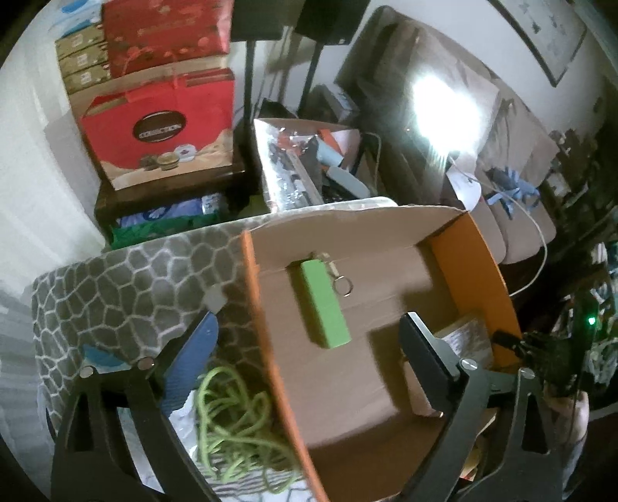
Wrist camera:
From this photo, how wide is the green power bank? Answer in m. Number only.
0.030
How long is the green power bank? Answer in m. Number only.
0.098
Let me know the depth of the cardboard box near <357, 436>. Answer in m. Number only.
0.198
